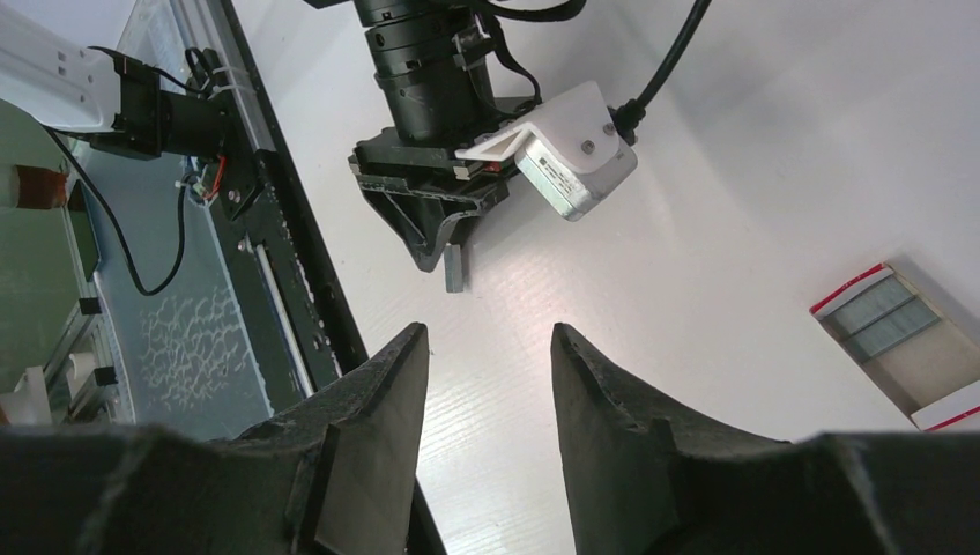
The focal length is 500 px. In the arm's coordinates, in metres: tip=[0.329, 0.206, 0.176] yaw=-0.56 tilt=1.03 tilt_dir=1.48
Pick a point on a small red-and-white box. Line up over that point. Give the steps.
Small red-and-white box: at (895, 342)
Spot straight below the gripper: (663, 302)
Error right in the picture ~ 0.105 m
Error up in the picture ~ -0.015 m
Picture right, in the arm's axes = (cos(yaw), sin(yaw)) = (cos(-0.56), sin(-0.56)) = (0.847, -0.531)
Picture up, in the arm's axes = (-sin(yaw), cos(yaw)) = (0.531, 0.847)
Move = error right * picture right + error up * picture up = 0.105 * (0.847, -0.531) + (-0.015) * (0.531, 0.847) = (0.081, -0.068) m
Goal = tip + move = (0.329, 0.206) + (0.081, -0.068) = (0.410, 0.138) m
Distance to move = sqrt(0.081**2 + (-0.068)**2) = 0.106 m
Lined up before the move (within 0.02 m)? 0.106 >= 0.02, so no
